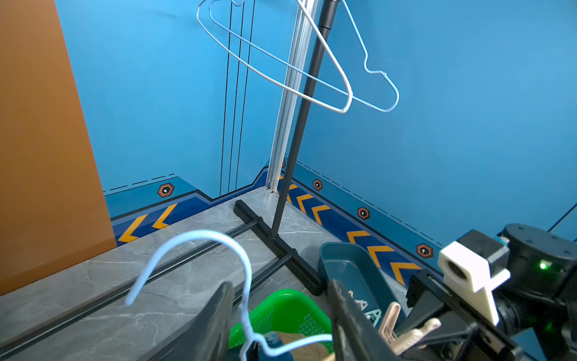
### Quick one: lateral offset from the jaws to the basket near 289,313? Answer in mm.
15 millimeters to the right, more or less.

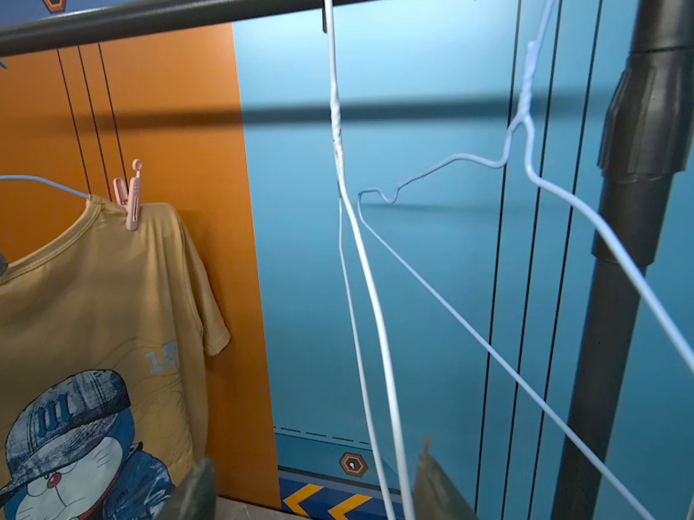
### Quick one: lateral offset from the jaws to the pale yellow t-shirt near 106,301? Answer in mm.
240 millimeters to the left, more or less.

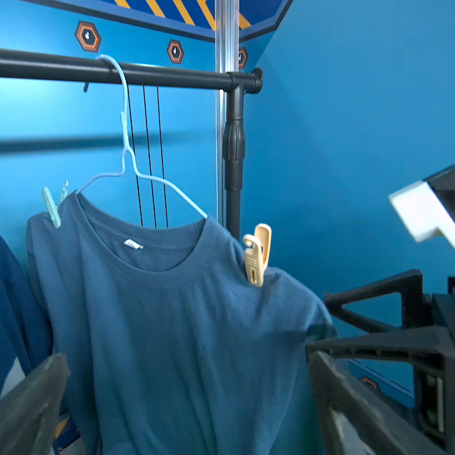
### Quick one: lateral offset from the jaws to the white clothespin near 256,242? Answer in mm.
53 millimeters to the right, more or less.

